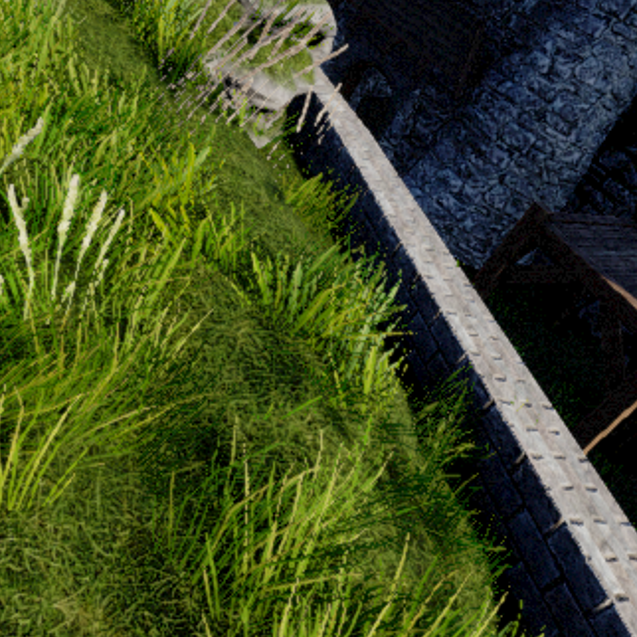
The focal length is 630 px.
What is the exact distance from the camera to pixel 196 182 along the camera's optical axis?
435 cm

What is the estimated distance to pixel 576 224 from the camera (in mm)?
12058

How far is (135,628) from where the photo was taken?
7.16 ft

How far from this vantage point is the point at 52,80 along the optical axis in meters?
4.17

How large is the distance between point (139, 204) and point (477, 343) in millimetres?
2440

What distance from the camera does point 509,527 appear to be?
13.0 feet

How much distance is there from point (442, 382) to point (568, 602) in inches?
55.4

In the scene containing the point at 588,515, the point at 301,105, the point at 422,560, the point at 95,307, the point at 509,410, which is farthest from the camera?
the point at 301,105

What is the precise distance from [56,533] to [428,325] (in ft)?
10.00

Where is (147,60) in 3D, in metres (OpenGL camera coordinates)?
(-1.52, 2.29, -5.22)

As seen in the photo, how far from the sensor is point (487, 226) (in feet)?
49.9

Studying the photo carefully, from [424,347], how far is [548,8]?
1241 cm

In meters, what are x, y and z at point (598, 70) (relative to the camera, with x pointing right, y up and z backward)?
(5.90, 5.28, -13.11)

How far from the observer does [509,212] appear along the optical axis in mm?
14987

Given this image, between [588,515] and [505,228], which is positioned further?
[505,228]

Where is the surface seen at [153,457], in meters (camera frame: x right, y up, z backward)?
(-0.68, -0.55, -2.68)

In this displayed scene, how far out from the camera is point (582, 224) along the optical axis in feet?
40.1

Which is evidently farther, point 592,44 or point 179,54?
point 592,44

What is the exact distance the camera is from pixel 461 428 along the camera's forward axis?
422 cm

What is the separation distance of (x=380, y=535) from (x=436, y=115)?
14.7 m

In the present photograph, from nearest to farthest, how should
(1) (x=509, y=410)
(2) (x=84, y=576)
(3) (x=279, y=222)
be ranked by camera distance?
1. (2) (x=84, y=576)
2. (1) (x=509, y=410)
3. (3) (x=279, y=222)

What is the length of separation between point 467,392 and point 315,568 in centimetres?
183

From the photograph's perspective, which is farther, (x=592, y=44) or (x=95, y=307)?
(x=592, y=44)
